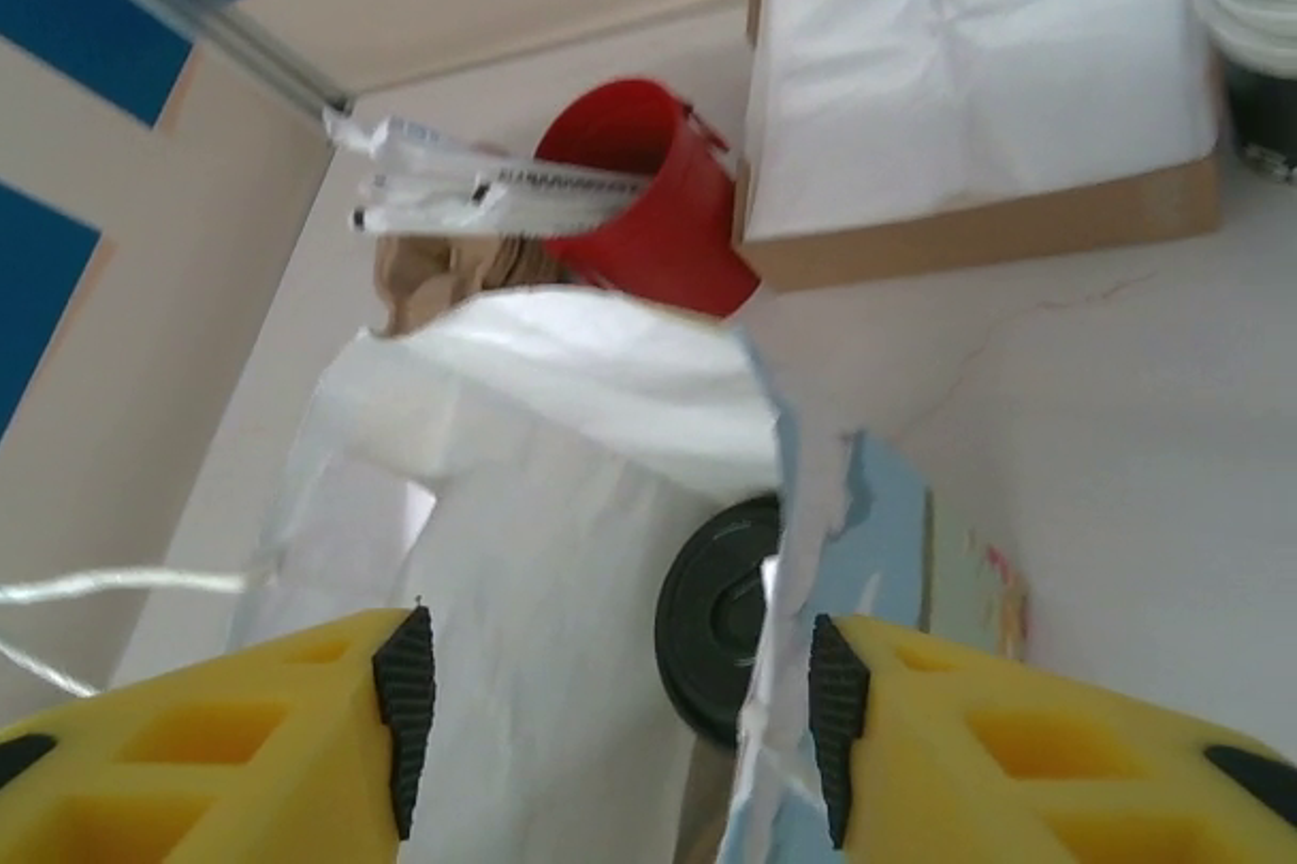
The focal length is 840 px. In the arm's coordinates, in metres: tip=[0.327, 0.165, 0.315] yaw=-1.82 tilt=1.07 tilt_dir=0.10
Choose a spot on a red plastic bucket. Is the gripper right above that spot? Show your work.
Red plastic bucket: pixel (668, 254)
Where the gripper would land: (805, 701)
Error right in the picture ≈ -0.114 m
Error up in the picture ≈ 0.235 m
Picture right, in the arm's axes = (cos(yaw), sin(yaw)) = (cos(-1.82), sin(-1.82)) = (-0.247, -0.969)
Picture up, in the arm's axes = (-sin(yaw), cos(yaw)) = (0.969, -0.247)
Move = error right × picture right + error up × picture up = -0.114 × (-0.247, -0.969) + 0.235 × (0.969, -0.247) = (0.256, 0.052) m
New position = tip + move = (0.327, 0.165) + (0.256, 0.052) = (0.583, 0.217) m
Distance to move = √(0.256² + 0.052²) = 0.261 m
Lined up (within 0.02 m)? 0.261 ≥ 0.02, so no
